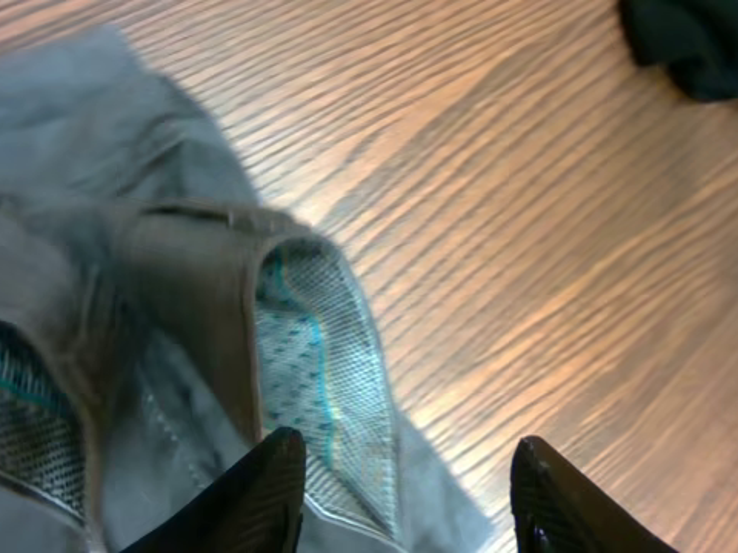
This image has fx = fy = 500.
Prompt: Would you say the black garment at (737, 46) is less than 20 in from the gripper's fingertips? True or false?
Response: true

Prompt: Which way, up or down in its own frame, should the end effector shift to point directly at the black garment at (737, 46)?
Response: up

